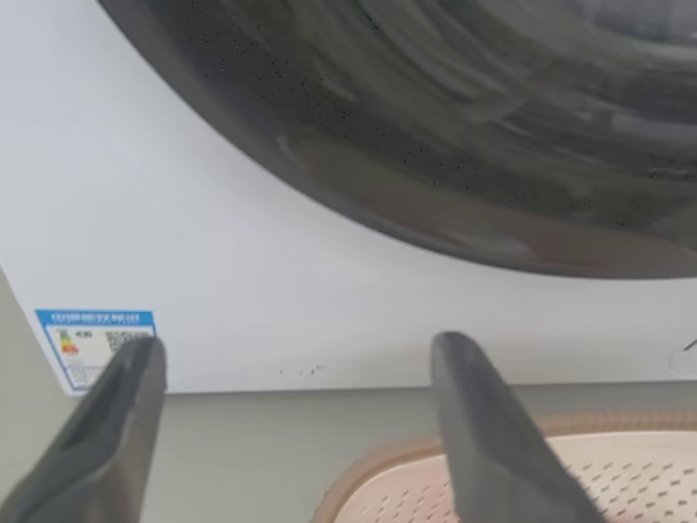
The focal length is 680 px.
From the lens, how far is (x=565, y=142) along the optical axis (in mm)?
282

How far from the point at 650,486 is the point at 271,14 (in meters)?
0.380

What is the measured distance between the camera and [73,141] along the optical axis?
0.945 ft

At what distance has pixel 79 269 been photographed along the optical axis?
1.188 ft

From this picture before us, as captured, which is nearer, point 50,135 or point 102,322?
point 50,135

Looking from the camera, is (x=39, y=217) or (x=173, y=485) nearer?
(x=39, y=217)

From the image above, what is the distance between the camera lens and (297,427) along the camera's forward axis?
51.6 centimetres

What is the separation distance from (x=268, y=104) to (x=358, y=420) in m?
0.335

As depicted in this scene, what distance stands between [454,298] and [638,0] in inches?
7.82

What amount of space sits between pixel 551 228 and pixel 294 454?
28.4 cm

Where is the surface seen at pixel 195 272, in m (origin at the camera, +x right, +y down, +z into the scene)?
(-0.085, 0.006, 0.373)

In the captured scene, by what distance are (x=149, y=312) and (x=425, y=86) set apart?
9.03 inches

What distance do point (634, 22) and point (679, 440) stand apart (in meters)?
0.250

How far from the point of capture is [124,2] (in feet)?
0.675

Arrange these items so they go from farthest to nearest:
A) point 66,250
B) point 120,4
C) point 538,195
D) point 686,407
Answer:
point 686,407 → point 66,250 → point 538,195 → point 120,4

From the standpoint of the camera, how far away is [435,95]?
0.846 feet

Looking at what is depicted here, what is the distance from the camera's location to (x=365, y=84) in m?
0.247

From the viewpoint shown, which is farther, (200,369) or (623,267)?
(200,369)

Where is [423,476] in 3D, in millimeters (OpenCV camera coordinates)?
(42, 122, 379)

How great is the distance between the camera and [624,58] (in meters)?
0.271

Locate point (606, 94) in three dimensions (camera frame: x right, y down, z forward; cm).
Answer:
(10.1, -6.5, 27.5)

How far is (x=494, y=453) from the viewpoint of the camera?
0.249ft

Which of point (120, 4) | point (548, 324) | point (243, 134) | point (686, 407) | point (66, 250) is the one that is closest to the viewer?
point (120, 4)
